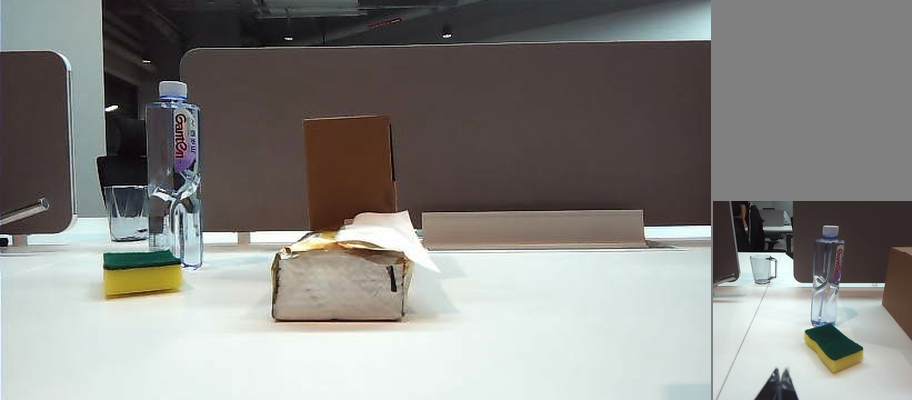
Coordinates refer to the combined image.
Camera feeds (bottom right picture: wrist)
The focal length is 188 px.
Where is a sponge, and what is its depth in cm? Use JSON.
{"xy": [833, 347], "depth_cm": 35.0}
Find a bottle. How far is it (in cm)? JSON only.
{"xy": [827, 275], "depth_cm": 40.1}
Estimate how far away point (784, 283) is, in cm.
76.2
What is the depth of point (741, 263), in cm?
106.3
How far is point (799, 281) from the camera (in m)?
0.711
